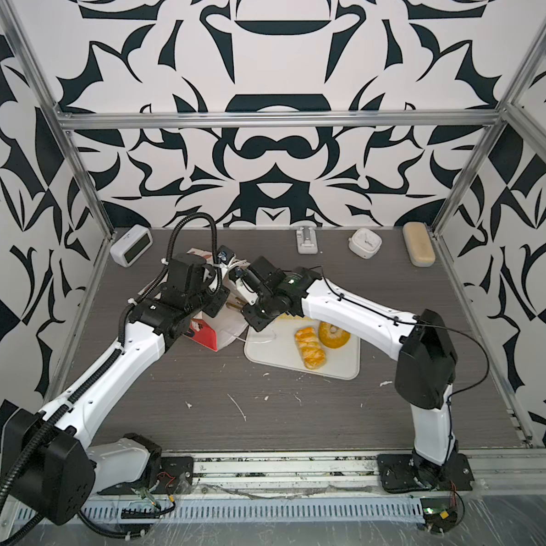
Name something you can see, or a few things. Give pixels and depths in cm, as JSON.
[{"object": "long braided fake bread", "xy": [311, 347], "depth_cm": 89.6}, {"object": "small circuit board", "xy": [438, 511], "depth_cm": 71.5}, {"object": "beige glasses case", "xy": [421, 250], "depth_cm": 112.5}, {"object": "white digital clock", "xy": [129, 249], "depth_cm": 108.7}, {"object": "small white alarm clock", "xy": [364, 242], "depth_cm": 115.0}]
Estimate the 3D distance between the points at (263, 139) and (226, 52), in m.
0.255
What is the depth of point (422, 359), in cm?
48.1
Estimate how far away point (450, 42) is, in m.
0.825
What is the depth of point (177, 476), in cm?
74.3
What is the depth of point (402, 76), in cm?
88.3
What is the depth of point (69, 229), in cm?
104.6
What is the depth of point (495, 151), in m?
1.006
